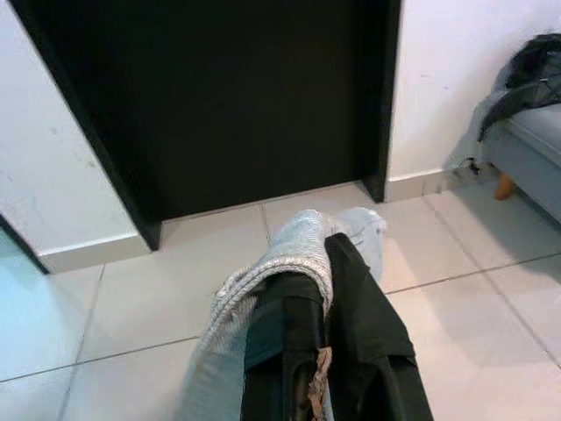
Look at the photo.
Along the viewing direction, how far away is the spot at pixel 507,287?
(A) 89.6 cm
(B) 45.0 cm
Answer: (A)
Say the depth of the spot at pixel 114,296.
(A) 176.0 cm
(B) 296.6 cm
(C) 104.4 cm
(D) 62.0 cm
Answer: (C)
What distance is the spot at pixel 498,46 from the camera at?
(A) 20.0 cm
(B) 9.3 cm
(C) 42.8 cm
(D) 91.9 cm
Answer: (D)
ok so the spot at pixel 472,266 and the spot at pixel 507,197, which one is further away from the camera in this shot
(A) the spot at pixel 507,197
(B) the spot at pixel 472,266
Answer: (A)
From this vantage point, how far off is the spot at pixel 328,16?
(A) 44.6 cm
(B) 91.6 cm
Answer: (B)
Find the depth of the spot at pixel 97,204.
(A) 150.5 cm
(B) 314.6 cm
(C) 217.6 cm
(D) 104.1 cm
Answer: (D)
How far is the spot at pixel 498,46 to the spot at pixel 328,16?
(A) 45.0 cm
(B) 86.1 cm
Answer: (A)
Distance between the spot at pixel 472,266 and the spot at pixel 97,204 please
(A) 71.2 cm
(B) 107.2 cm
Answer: (B)
